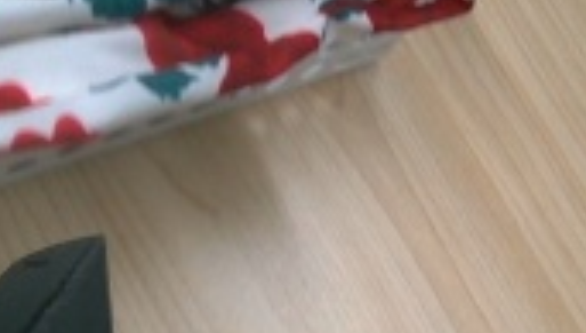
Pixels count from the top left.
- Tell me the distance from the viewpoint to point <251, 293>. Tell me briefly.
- Close to 9.0 inches.
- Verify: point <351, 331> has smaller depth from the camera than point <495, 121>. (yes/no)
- Yes
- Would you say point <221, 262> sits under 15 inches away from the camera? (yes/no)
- Yes
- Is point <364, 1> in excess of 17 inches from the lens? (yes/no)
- No
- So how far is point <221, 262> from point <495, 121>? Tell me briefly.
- Roughly 5.0 inches in a straight line.
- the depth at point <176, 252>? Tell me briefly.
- Estimated at 8.9 inches.
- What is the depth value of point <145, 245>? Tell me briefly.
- 8.8 inches or so.
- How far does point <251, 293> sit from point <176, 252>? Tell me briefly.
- 1.0 inches or so.
